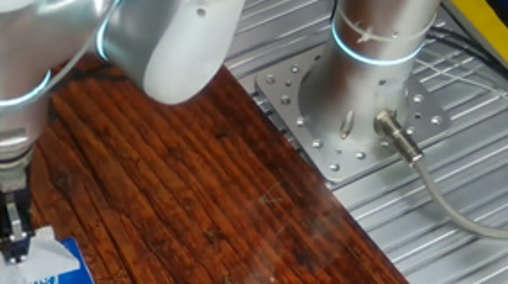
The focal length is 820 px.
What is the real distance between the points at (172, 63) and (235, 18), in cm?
7.0
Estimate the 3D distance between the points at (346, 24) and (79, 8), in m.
0.484
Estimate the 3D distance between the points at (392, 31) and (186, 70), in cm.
43.2
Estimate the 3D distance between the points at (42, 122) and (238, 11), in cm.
22.4
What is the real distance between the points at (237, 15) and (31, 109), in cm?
21.0
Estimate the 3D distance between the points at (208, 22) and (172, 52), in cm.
3.9
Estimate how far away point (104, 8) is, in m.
0.709
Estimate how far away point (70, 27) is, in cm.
71.0
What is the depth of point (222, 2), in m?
0.681
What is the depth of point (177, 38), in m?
0.687
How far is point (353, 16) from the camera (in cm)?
104.3
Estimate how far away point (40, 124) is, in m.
0.805
